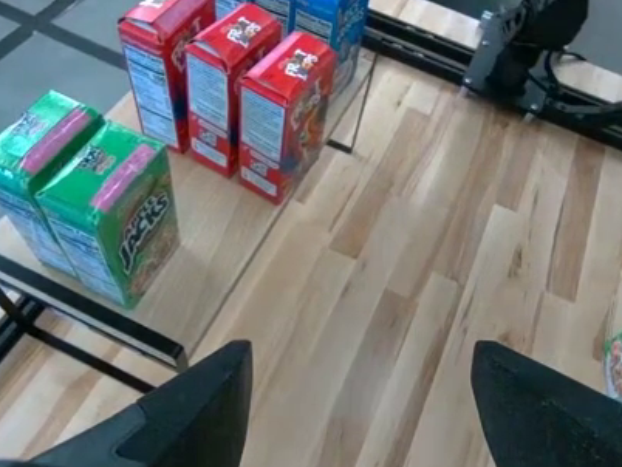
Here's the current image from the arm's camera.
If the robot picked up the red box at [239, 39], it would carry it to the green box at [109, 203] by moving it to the left in the frame.
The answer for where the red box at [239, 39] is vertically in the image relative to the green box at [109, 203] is up.
